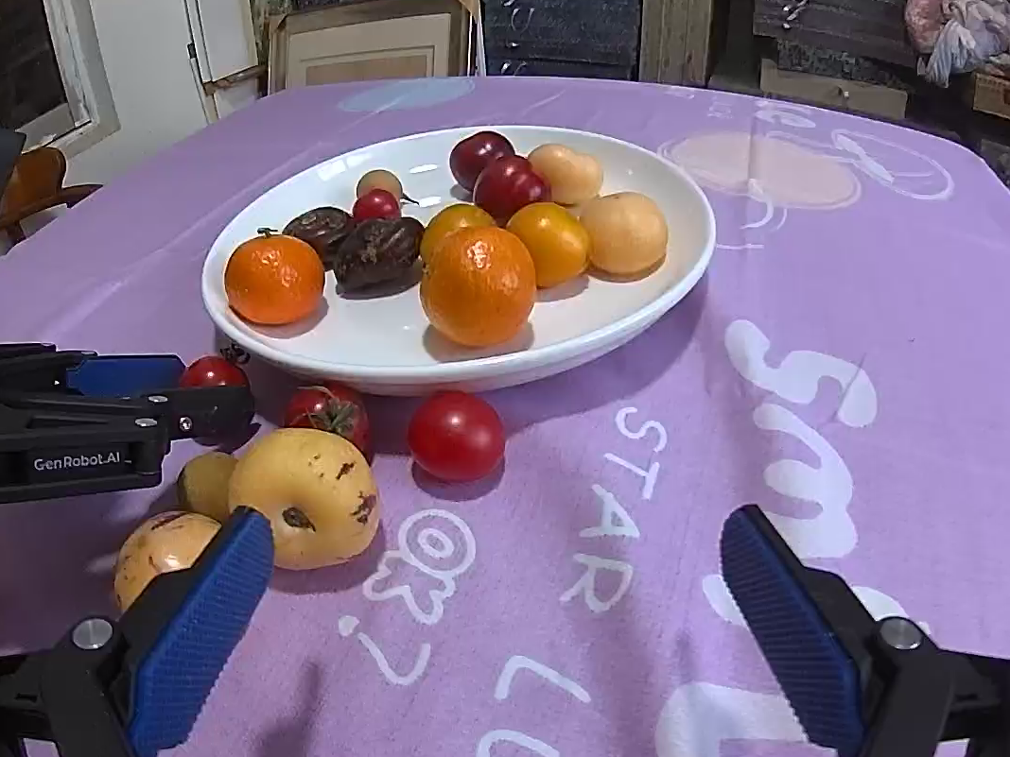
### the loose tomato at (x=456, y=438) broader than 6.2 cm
No

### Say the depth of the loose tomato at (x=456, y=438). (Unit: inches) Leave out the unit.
7.3

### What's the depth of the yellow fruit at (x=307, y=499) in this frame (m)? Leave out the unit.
0.154

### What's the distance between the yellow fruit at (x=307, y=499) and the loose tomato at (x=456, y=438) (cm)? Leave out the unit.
5.3

